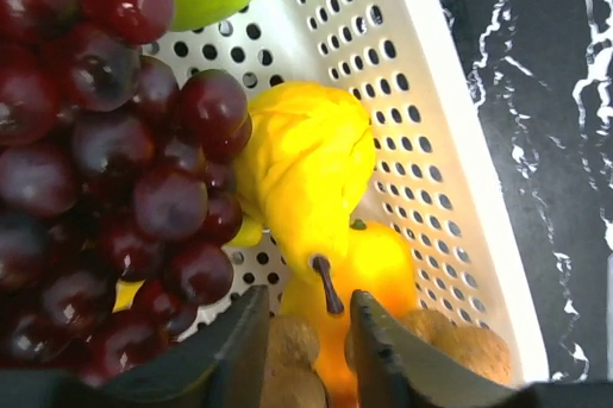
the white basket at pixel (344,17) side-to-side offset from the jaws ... Right: 1.2 cm
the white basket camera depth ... 16.8 cm
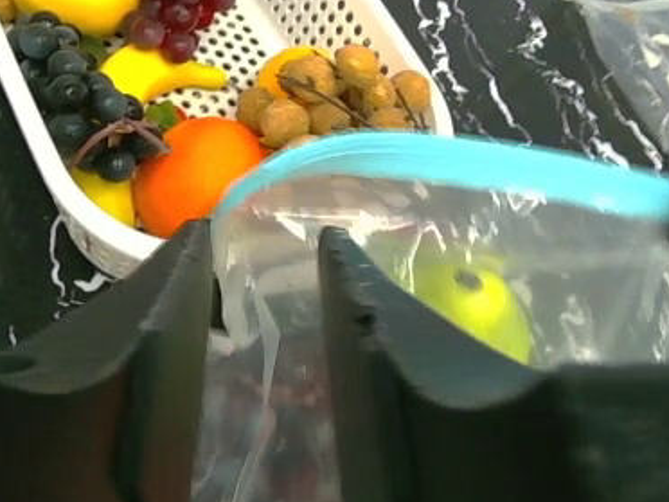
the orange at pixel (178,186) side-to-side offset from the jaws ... Left: 4.7 cm
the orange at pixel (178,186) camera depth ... 34.6 cm
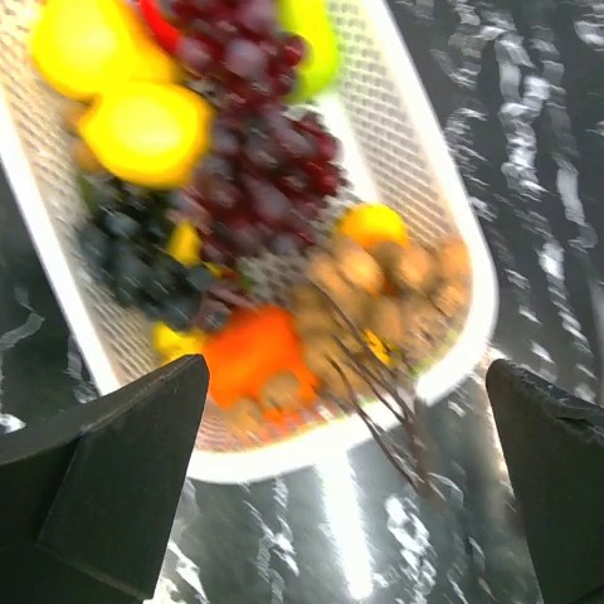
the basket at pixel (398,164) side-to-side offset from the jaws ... Right: 3.2 cm
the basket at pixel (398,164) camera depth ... 35.2 cm
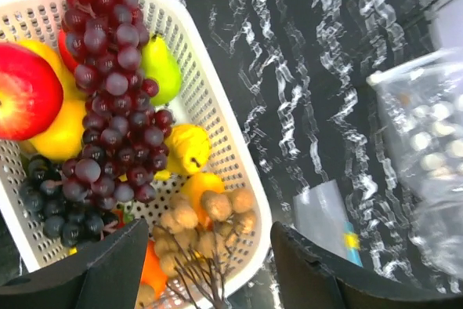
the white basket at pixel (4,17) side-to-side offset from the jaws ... Left: 20.6 cm
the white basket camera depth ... 29.8 cm
